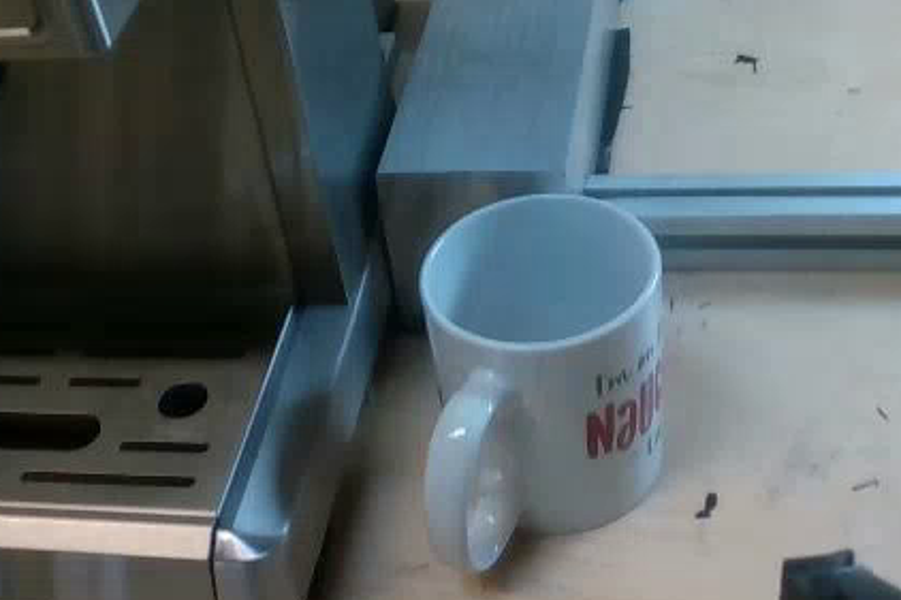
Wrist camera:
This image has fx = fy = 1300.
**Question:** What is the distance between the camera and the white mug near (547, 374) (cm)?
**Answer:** About 42.1 centimeters from the camera.

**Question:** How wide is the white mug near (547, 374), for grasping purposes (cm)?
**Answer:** Just about 7.7 centimeters.

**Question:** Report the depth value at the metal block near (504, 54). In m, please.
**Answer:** Roughly 0.570 meters.

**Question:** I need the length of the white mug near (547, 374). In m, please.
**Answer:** Roughly 0.122 meters at its longest.

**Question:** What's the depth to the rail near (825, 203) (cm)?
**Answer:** Roughly 54.1 centimeters.

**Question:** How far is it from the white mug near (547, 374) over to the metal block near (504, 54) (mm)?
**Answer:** 206 millimeters or so.

